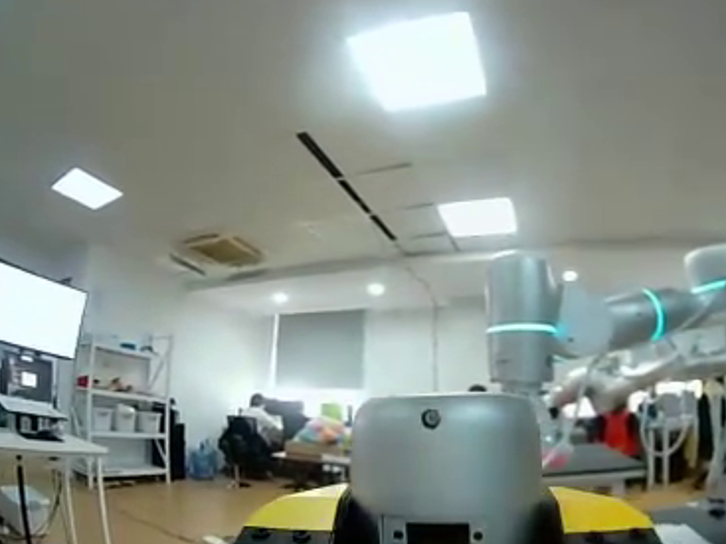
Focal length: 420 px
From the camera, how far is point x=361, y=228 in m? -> 3.9 meters.
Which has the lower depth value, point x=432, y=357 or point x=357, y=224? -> Point x=357, y=224.
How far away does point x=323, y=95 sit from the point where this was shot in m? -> 2.3 meters.
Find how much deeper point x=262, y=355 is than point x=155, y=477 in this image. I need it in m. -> 2.0 meters.
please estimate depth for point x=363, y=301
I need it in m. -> 5.5 meters.
